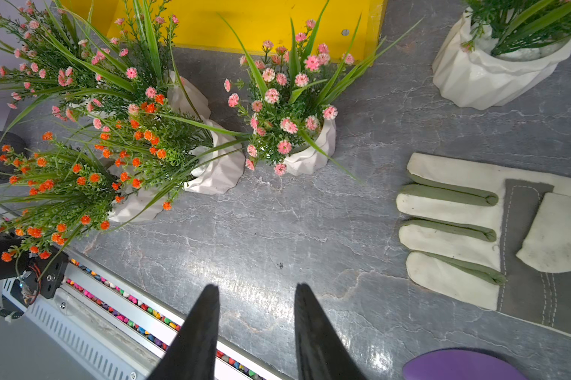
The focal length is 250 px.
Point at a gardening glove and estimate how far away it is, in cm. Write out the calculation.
Location: (505, 236)
Endpoints: (495, 310), (530, 171)
Size in pixels = √((530 - 495)² + (310 - 171)²) = 143 px
Actual size ≈ 13.2 cm
Distance = focal length · actual size / size in pixels = 250 · 13.2 / 143 = 23.1 cm
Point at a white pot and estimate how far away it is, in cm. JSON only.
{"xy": [305, 161], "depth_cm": 26.6}
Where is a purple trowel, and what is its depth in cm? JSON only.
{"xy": [445, 368], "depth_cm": 24.5}
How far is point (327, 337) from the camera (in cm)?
6.9
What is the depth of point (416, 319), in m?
0.264
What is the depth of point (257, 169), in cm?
35.5
